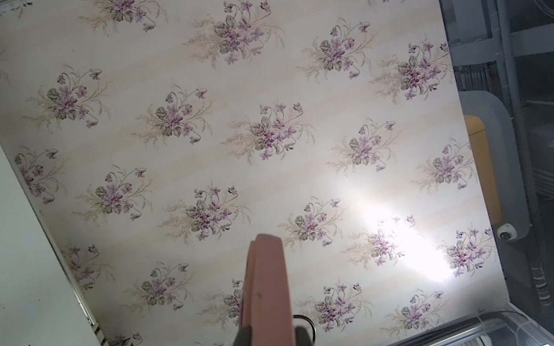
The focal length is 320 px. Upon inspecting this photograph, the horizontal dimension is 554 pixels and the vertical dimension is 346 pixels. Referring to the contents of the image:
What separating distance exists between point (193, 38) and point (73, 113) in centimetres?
29.3

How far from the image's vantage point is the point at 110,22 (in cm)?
63.2

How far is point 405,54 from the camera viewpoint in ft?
2.374

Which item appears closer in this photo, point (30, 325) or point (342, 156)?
point (30, 325)

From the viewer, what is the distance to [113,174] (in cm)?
70.2

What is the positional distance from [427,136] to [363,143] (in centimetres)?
16.0

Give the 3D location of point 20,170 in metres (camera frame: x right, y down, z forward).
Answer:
(-0.545, -0.007, 0.673)

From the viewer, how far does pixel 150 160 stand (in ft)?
2.315

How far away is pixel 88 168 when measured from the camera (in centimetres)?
69.2

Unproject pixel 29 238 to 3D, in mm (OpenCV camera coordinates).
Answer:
(-449, 110, 578)

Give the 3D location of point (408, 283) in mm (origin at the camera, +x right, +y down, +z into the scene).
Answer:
(339, 264, 842)

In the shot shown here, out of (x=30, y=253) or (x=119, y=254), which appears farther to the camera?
(x=119, y=254)

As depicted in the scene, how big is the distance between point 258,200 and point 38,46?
0.542m

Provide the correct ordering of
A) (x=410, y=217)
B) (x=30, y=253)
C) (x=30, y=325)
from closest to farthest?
(x=30, y=325)
(x=30, y=253)
(x=410, y=217)

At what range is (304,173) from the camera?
0.756m

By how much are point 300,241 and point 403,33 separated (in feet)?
1.676

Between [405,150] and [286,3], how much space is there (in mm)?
420

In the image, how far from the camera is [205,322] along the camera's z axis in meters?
0.803

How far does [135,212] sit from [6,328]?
290mm

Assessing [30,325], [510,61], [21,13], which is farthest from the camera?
[510,61]

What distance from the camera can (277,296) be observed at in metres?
0.088

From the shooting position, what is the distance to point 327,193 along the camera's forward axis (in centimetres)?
77.2

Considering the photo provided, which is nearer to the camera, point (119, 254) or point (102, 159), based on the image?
point (102, 159)
